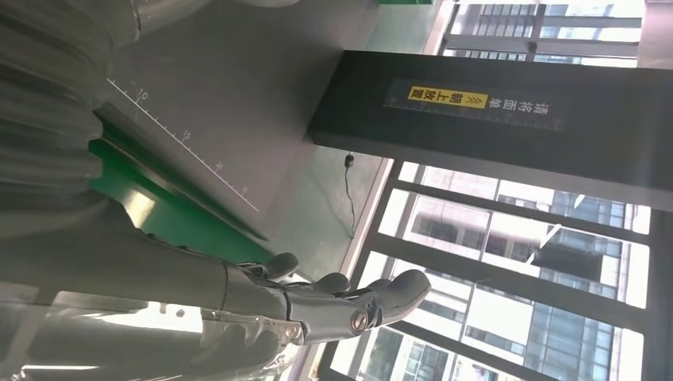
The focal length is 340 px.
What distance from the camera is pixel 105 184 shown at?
242mm

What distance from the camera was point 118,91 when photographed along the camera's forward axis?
206mm
